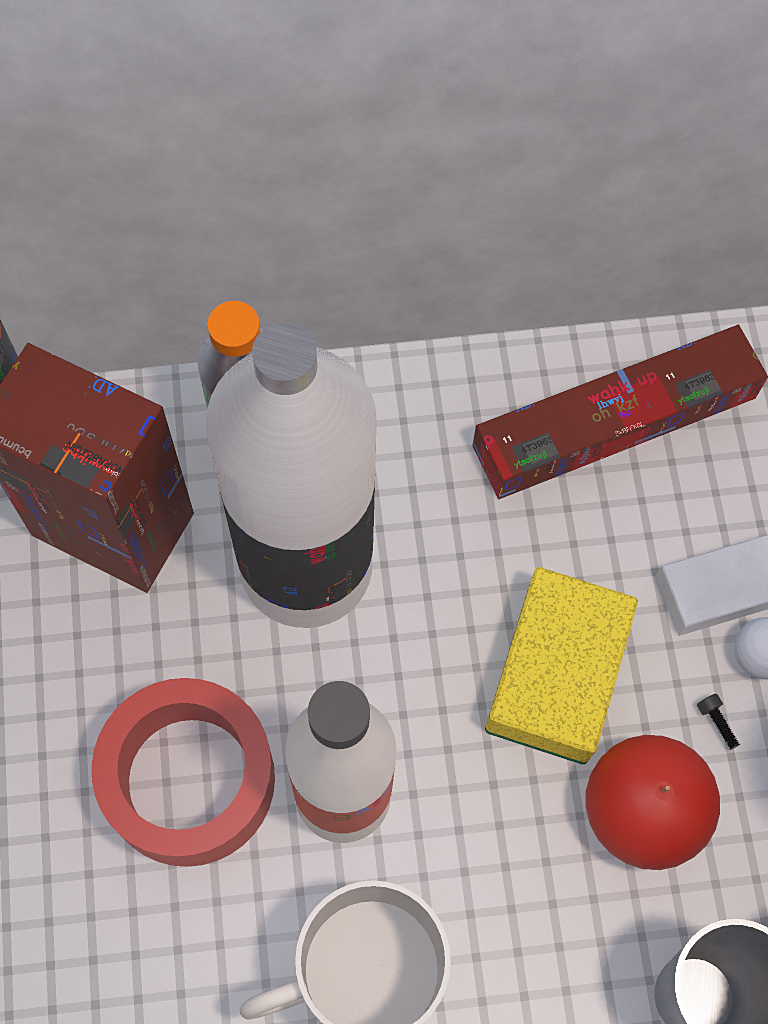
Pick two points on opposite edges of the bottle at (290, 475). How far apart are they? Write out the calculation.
True size ≈ 8.5 cm
Edges: (216, 475), (374, 475)
Apparent size = 374 - 216 = 158 px
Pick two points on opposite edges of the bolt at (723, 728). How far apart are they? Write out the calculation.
True size ≈ 3.5 cm
Edges: (706, 698), (735, 747)
Apparent size = √((735 - 706)² + (747 - 698)²) = 57 px
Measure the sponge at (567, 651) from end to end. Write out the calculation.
True size ≈ 10.9 cm
Edges: (537, 749), (588, 583)
Apparent size = √((588 - 537)² + (749 - 583)²) = 174 px
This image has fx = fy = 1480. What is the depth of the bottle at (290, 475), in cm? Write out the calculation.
Distance from the camera = focal length × true size / apparent size = 1480 × 8.5 / 158 = 79.6 cm
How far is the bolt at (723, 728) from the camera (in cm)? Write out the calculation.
Distance from the camera = focal length × true size / apparent size = 1480 × 3.5 / 57 = 90.9 cm
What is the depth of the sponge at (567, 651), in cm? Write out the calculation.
Distance from the camera = focal length × true size / apparent size = 1480 × 10.9 / 174 = 92.7 cm
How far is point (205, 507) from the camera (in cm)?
99.5
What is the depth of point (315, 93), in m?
1.07
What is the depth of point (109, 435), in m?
0.82
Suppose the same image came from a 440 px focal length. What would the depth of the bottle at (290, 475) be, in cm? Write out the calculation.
Distance from the camera = focal length × true size / apparent size = 440 × 8.5 / 158 = 23.7 cm
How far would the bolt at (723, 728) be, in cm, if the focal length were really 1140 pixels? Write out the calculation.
Distance from the camera = focal length × true size / apparent size = 1140 × 3.5 / 57 = 70.0 cm
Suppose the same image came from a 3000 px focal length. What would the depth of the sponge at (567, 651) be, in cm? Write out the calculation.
Distance from the camera = focal length × true size / apparent size = 3000 × 10.9 / 174 = 187.9 cm
